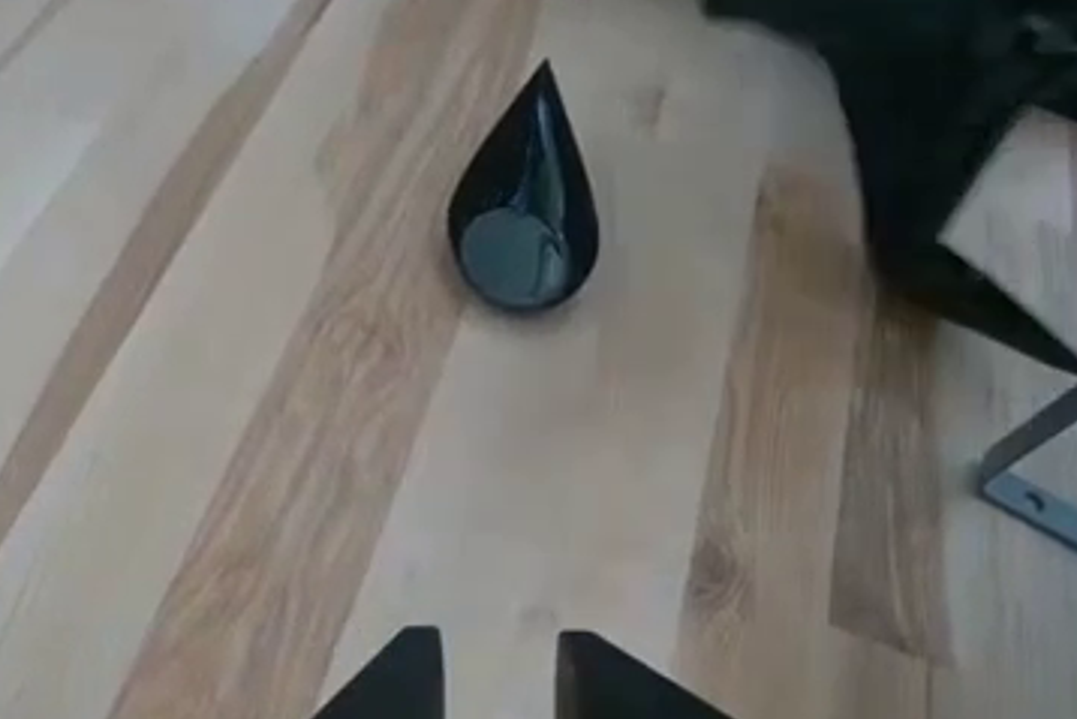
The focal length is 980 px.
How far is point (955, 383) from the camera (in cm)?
34.0
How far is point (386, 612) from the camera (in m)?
0.26
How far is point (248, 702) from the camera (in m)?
0.24
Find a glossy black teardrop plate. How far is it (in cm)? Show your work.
Pixel: (521, 224)
Edges: (451, 213), (584, 175)
Apparent size = sqrt((584 - 451)**2 + (213 - 175)**2) = 138 px
Actual size ~ 4.7 cm
Distance from the camera = focal length * actual size / apparent size = 980 * 4.7 / 138 = 33.4 cm
